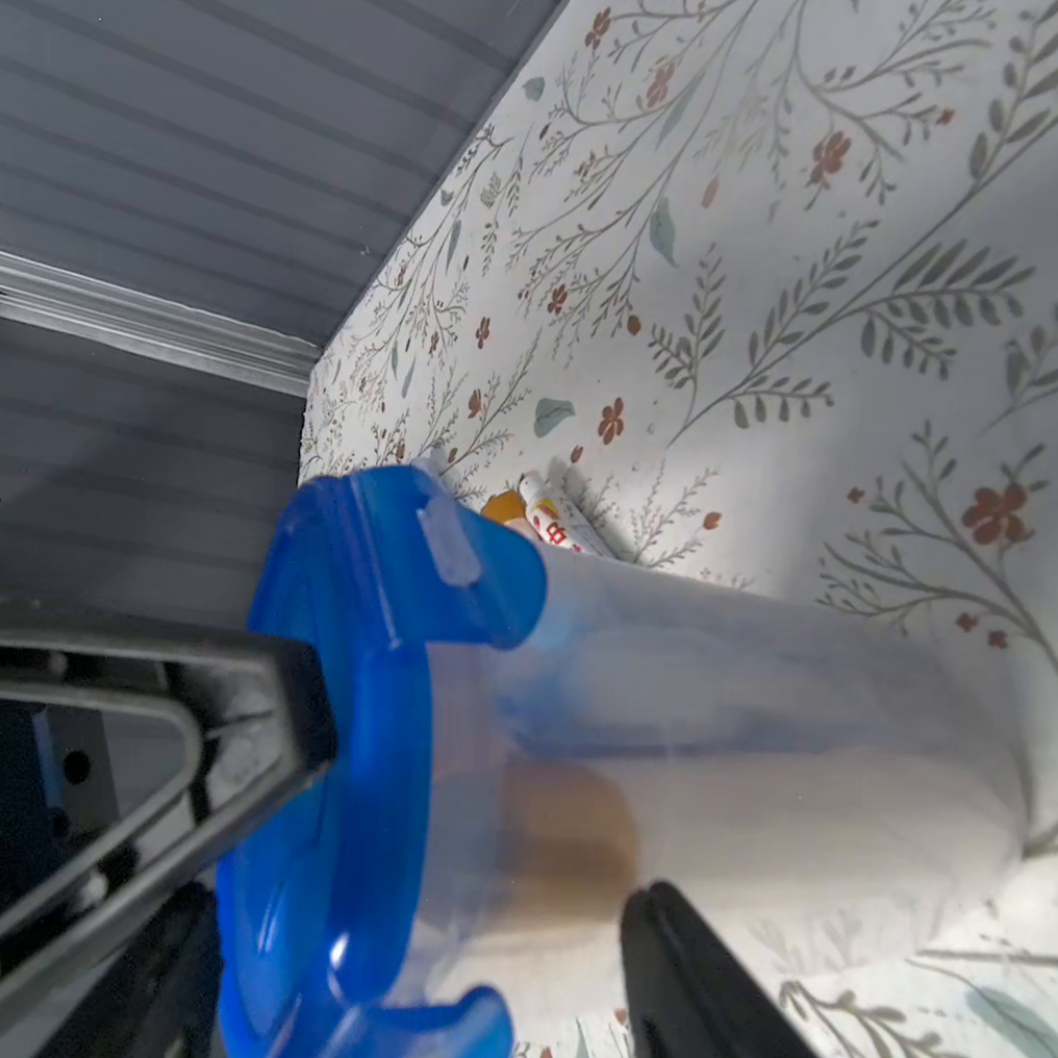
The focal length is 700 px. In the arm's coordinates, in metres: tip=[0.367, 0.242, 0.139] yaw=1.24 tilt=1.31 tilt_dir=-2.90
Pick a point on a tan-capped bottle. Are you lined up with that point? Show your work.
Tan-capped bottle: pixel (568, 841)
Going straight down, the gripper lands at: (436, 921)
Gap right in the picture ≈ 0.018 m
Gap up in the picture ≈ 0.009 m
Picture right, in the arm's axes = (cos(yaw), sin(yaw)) = (cos(1.24), sin(1.24)) = (0.325, 0.946)
Picture up, in the arm's axes = (-sin(yaw), cos(yaw)) = (-0.946, 0.325)
Move = gap right * picture right + gap up * picture up = 0.018 * (0.325, 0.946) + 0.009 * (-0.946, 0.325) = (-0.003, 0.020) m
Target = tip + move = (0.367, 0.242) + (-0.003, 0.020) = (0.364, 0.262) m
Distance to move = sqrt((-0.003)^2 + 0.020^2) = 0.02022 m
Lined up (within 0.02 m)? 0.02022 >= 0.02, so no
